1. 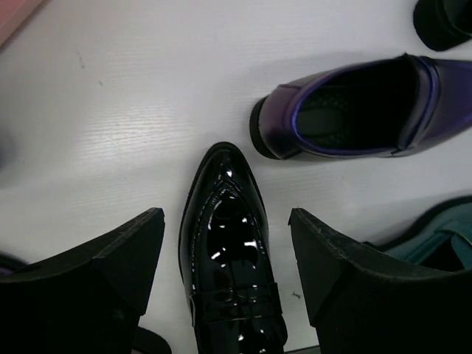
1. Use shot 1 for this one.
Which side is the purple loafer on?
right
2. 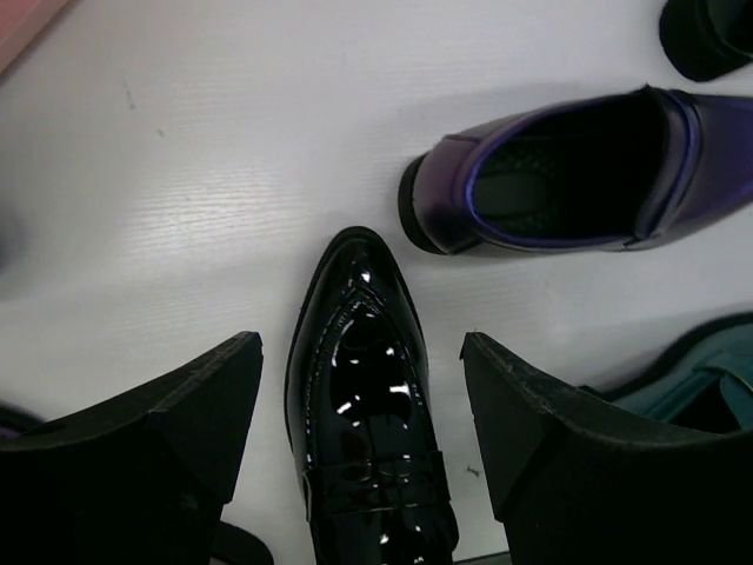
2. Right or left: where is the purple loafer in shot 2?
right
